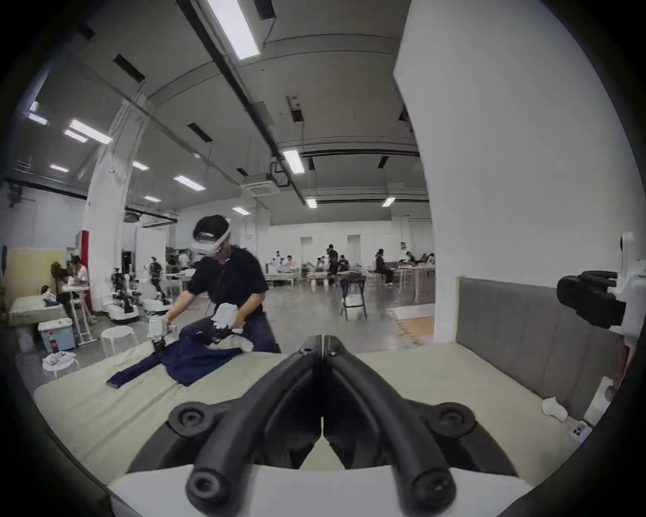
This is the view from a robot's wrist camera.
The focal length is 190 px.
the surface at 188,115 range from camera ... 3.588m
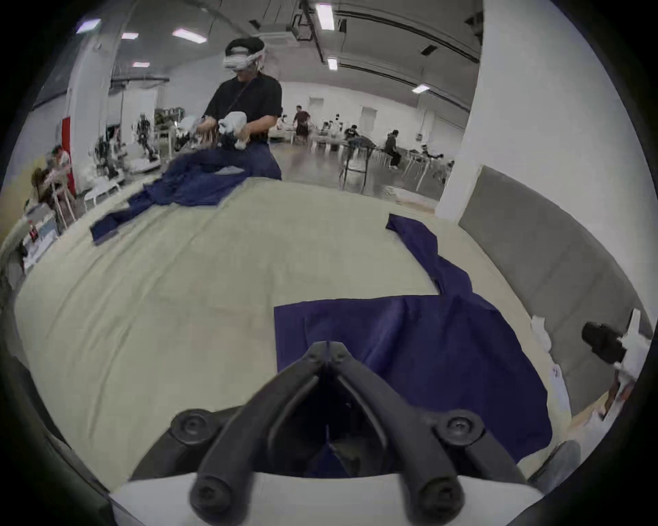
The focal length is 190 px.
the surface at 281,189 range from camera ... 0.771m
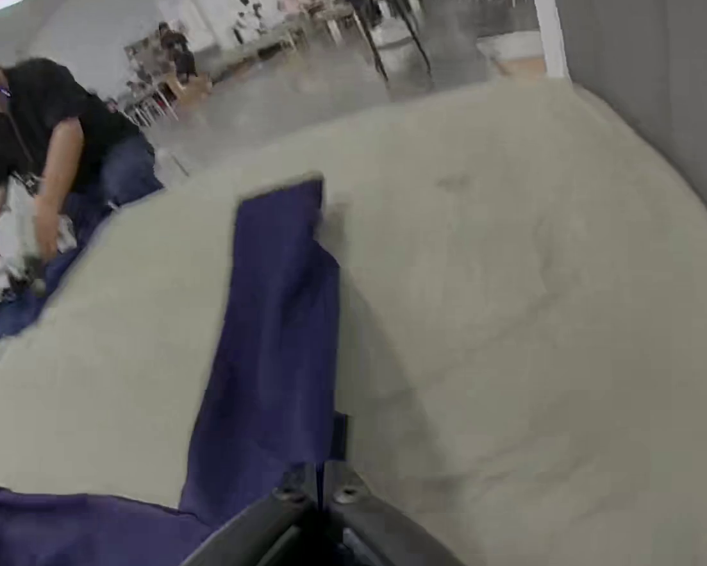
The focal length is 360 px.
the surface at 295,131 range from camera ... 2.494m
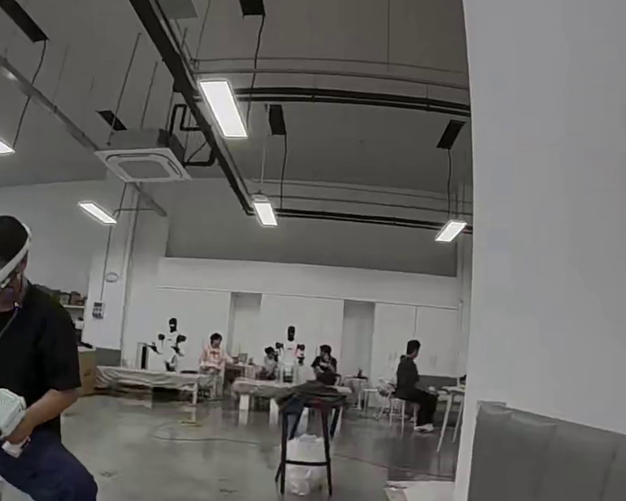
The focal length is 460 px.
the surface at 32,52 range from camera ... 6.211m
